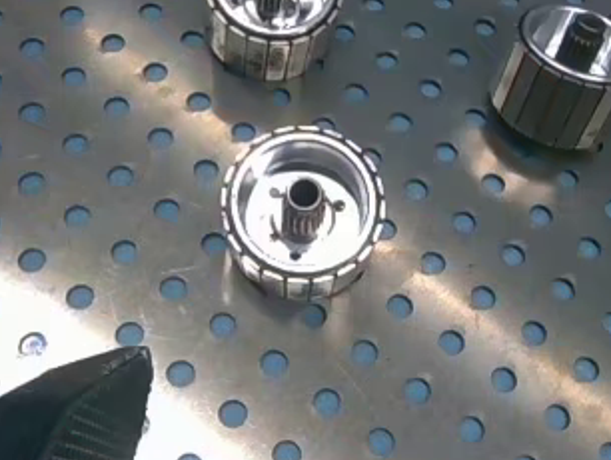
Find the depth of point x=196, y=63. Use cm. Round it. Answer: 23 centimeters
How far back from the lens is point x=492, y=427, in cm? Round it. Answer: 20 centimeters
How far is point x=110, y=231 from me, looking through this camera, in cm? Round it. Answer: 21 centimeters
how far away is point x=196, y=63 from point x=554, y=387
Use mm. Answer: 135 millimeters
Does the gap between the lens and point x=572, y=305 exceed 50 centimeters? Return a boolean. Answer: false
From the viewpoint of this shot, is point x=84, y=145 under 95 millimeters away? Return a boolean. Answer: false
